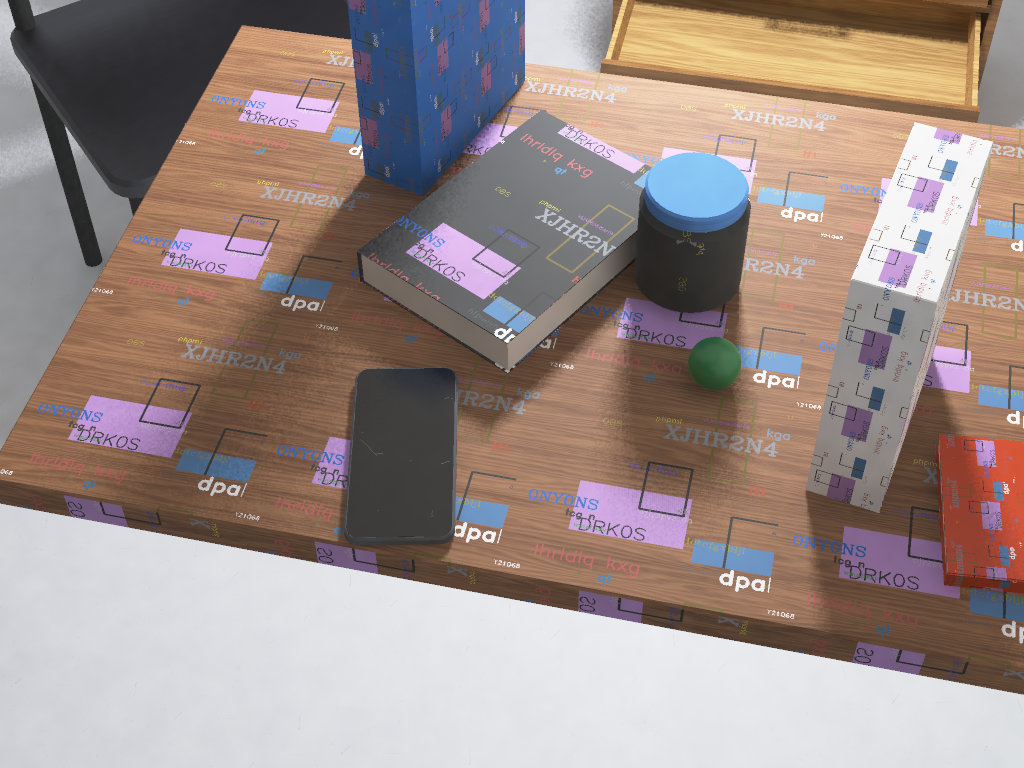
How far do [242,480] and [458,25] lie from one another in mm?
412

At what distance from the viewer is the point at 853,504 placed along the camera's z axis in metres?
1.102

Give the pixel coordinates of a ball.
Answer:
(714, 363)

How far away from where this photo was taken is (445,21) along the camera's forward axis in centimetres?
123.8

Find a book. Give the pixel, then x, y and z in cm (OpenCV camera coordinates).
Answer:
[513, 240], at (0.1, -11.3, 123.5)

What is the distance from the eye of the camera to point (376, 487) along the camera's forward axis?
1107 millimetres

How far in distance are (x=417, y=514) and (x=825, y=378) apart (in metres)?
0.330

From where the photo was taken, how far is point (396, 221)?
1250mm

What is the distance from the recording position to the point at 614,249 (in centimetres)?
122.7

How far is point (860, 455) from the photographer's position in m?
1.063

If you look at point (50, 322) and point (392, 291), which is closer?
point (392, 291)

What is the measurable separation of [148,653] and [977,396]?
4.139 feet

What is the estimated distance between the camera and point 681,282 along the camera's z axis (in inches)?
47.12

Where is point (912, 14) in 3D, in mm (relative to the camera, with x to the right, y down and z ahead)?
(664, -612, 2599)

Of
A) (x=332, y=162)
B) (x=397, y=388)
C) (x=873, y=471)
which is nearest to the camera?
(x=873, y=471)

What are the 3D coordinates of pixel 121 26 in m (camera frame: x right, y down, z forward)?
(-0.548, -0.502, 2.201)

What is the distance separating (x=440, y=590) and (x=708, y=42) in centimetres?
103.9

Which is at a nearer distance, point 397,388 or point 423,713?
point 397,388

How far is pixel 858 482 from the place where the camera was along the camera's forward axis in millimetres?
1083
